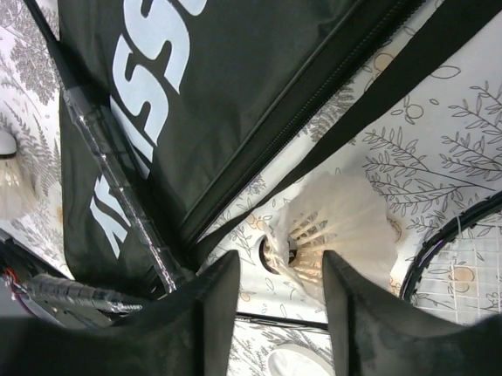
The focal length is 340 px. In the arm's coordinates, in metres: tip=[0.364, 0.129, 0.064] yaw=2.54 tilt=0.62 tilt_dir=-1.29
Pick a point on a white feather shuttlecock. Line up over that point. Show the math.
White feather shuttlecock: at (336, 214)
Where the gripper would land: (297, 238)
Error right in the image ≈ 0.015 m
Error up in the image ≈ 0.013 m
Image right, in the arm's axes = (cos(yaw), sin(yaw)) = (cos(2.54), sin(2.54)) = (-0.824, 0.566)
Image up, in the arm's axes = (-sin(yaw), cos(yaw)) = (-0.566, -0.824)
Move = error right × image right + error up × image up = 0.015 × (-0.824, 0.566) + 0.013 × (-0.566, -0.824) = (-0.020, -0.002) m
Target = tip + move = (0.364, 0.129) + (-0.020, -0.002) = (0.344, 0.127) m
Distance to move = √((-0.020)² + (-0.002)²) = 0.02010 m
Lined up before moving (within 0.02 m)? 0.02010 ≥ 0.02, so no
